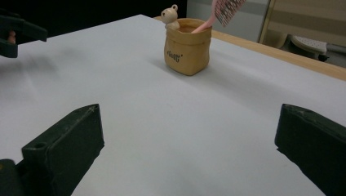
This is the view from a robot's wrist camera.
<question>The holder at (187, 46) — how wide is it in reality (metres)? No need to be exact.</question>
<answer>The holder at (187, 46) is roughly 0.08 metres across.</answer>
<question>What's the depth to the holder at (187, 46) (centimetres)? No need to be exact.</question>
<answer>The z-distance from the camera to the holder at (187, 46) is 28 centimetres.</answer>
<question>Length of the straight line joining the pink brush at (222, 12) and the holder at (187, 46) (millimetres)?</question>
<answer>Taking depth into account, the pink brush at (222, 12) and the holder at (187, 46) are 69 millimetres apart.</answer>
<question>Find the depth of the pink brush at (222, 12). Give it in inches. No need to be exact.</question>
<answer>From the lens, the pink brush at (222, 12) is about 10 inches away.</answer>
